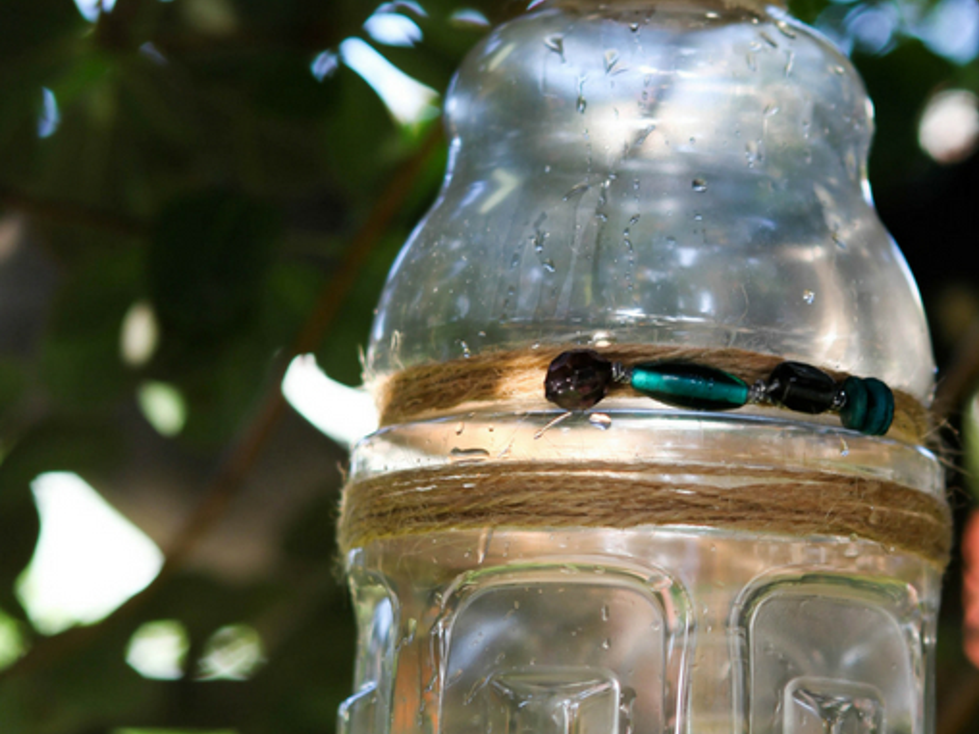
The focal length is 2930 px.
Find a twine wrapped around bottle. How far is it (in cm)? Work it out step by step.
Pixel: (642, 503)
Opposite edges: (345, 496), (949, 513)
Size in pixels = √((949 - 345)² + (513 - 496)²) = 604 px
Actual size ≈ 11.3 cm
Distance = focal length · actual size / size in pixels = 2930 · 11.3 / 604 = 54.8 cm
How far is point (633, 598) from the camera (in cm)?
58.4
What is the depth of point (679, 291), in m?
0.60
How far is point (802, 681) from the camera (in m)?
0.60
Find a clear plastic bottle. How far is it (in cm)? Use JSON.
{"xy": [646, 665], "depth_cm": 58.2}
